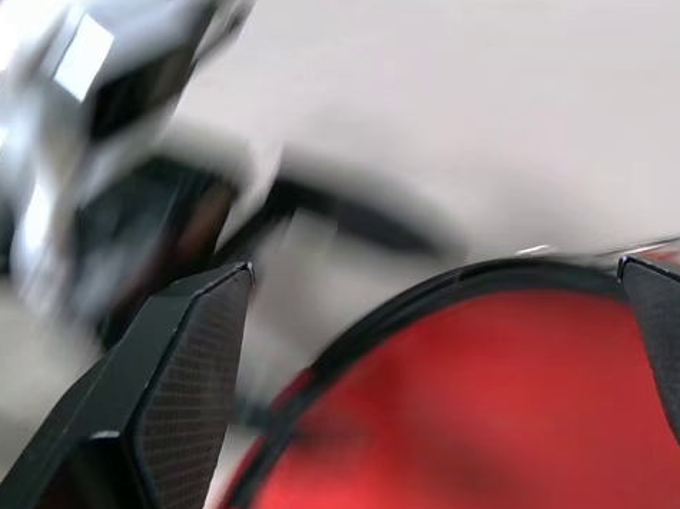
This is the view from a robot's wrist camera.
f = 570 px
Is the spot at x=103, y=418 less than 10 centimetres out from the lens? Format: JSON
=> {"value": true}
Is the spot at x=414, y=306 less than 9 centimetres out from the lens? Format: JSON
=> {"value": false}
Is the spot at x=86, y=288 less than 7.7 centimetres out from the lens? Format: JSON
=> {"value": false}
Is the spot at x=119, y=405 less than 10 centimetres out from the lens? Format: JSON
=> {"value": true}
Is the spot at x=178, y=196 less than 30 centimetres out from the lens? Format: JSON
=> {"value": true}
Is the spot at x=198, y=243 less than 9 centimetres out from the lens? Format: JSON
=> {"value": false}
